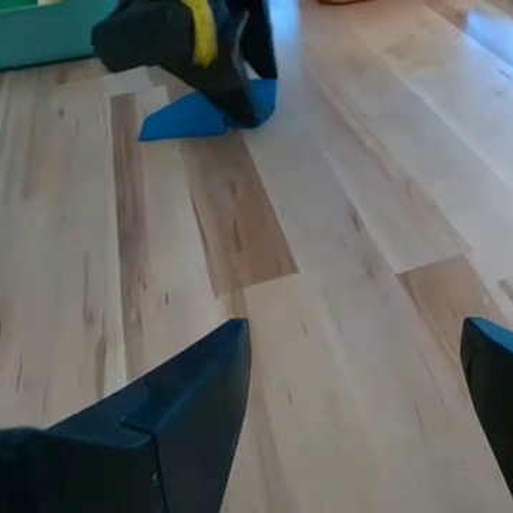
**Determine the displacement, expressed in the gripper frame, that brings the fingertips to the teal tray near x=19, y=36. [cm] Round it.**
26 left, then 10 up, then 33 forward

